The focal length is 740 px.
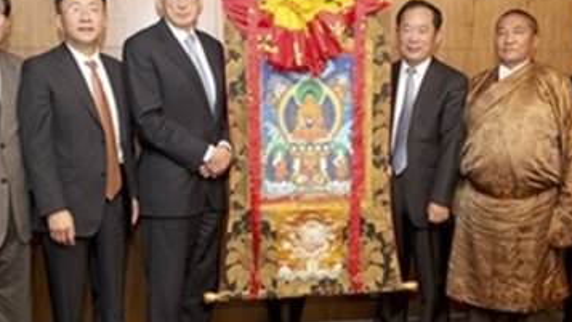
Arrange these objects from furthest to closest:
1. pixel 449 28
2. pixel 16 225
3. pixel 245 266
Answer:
pixel 449 28
pixel 245 266
pixel 16 225

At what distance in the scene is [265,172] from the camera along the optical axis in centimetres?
315

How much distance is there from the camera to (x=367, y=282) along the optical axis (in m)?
3.24

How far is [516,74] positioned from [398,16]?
0.60 metres

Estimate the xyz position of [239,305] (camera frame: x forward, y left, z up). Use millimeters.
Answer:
(3813, 241, -748)

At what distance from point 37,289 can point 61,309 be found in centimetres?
83

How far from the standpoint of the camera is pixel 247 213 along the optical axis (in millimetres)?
3174

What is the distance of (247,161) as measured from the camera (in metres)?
3.13

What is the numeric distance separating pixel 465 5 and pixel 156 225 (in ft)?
6.39

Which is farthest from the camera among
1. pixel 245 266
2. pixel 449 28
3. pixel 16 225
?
pixel 449 28

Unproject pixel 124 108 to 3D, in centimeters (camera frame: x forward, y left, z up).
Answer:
(294, 64, 21)

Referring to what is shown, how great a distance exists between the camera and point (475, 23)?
3.79m

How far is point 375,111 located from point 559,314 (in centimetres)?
175

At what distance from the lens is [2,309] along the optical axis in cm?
282

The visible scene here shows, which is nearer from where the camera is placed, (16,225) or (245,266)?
(16,225)

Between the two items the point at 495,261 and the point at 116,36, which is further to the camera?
the point at 116,36

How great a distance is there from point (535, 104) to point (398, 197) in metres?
0.72

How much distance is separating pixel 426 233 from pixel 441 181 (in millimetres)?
265

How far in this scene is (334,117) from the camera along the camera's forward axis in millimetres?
3149

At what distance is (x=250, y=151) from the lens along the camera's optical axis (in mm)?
3118

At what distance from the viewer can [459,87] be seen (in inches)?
123

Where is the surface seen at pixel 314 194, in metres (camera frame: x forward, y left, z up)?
(3.19, -0.12, -0.15)
